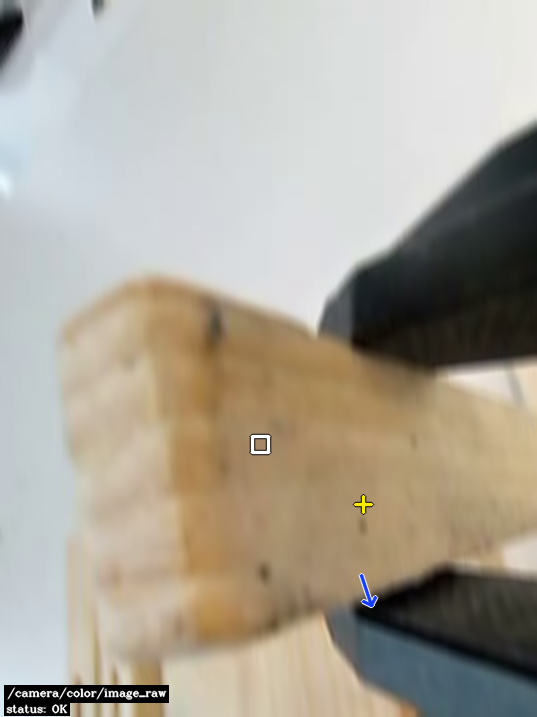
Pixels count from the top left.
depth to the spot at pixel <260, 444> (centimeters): 5.9
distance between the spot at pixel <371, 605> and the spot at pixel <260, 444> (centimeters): 2.9
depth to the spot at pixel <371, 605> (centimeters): 7.2
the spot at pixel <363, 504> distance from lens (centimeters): 6.6
